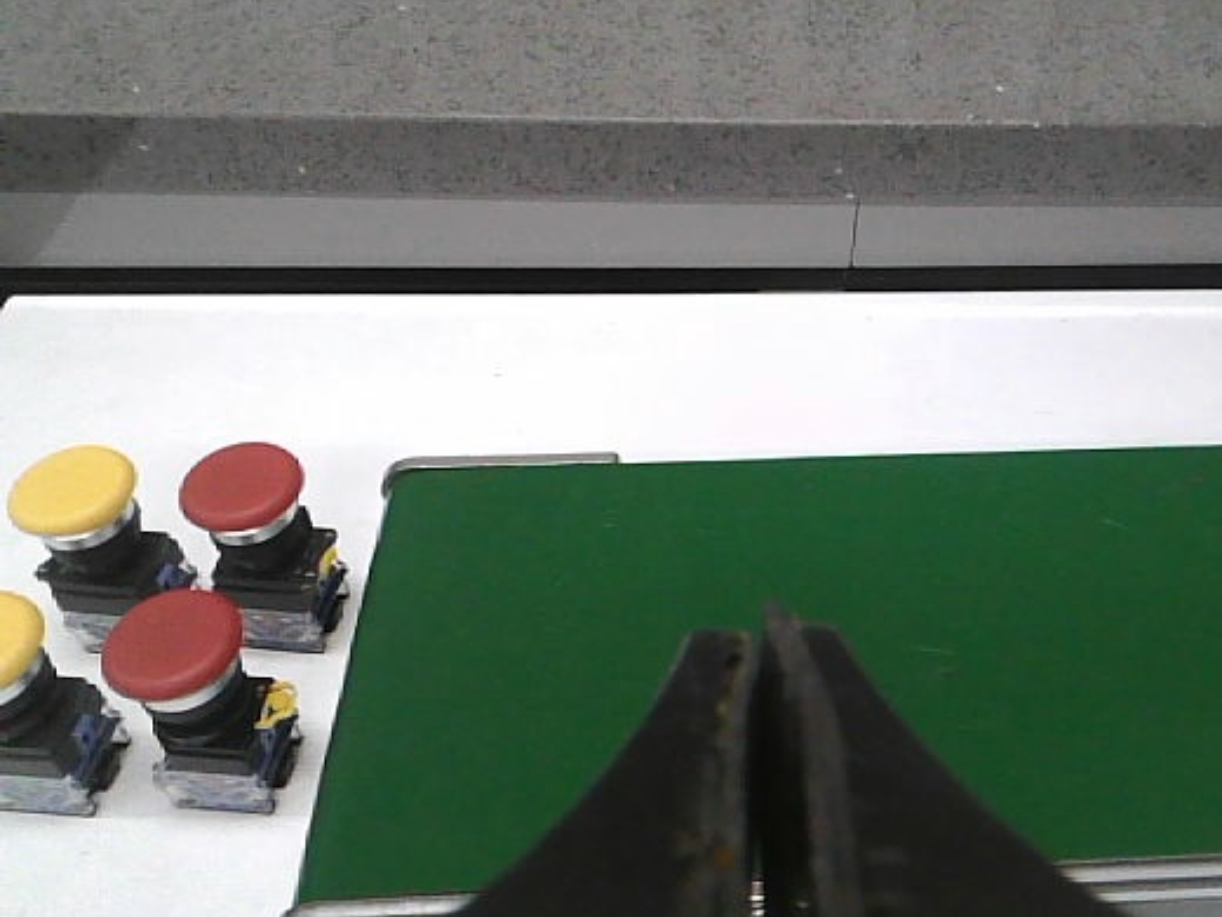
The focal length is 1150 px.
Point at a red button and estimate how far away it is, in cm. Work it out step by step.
Location: (243, 485)
Endpoints: (182, 486), (301, 486)
Apparent size = 301 - 182 = 119 px
Real size ~ 3.7 cm
Distance = focal length * real size / apparent size = 1150 * 3.7 / 119 = 35.8 cm
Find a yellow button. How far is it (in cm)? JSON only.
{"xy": [71, 492], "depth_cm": 37.2}
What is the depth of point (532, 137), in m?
0.52
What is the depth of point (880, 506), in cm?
38.4
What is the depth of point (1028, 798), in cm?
31.1
